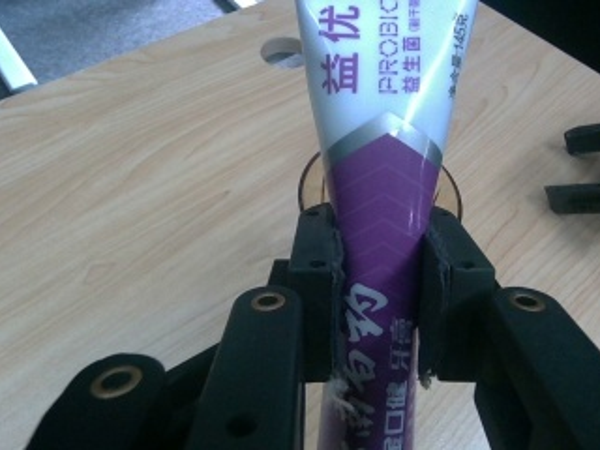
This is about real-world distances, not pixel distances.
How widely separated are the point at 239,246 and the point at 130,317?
8.0cm

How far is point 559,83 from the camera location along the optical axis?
394mm

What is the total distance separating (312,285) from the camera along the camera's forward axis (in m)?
0.07

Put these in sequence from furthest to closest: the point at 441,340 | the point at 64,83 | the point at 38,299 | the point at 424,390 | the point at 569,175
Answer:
the point at 64,83, the point at 569,175, the point at 38,299, the point at 424,390, the point at 441,340

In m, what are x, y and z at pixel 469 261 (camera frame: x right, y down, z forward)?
(0.031, 0.007, 0.072)

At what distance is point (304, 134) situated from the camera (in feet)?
1.13

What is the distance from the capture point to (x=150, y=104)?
358 mm

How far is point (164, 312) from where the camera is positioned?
0.26 metres

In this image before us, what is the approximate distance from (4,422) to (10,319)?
0.06m

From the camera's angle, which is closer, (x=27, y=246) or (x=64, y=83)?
(x=27, y=246)

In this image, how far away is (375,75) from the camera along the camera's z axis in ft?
0.24

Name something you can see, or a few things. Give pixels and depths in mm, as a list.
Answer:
- purple-and-white plastic toothpaste tube [387, 188]: 78 mm

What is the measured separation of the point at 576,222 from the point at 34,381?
38.4 centimetres

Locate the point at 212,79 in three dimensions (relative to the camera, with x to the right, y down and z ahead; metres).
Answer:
(-0.078, -0.132, 0.377)

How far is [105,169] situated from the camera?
0.32 m

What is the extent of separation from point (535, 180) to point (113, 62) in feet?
1.27

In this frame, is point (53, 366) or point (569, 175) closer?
point (53, 366)

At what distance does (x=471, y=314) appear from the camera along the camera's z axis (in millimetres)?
72
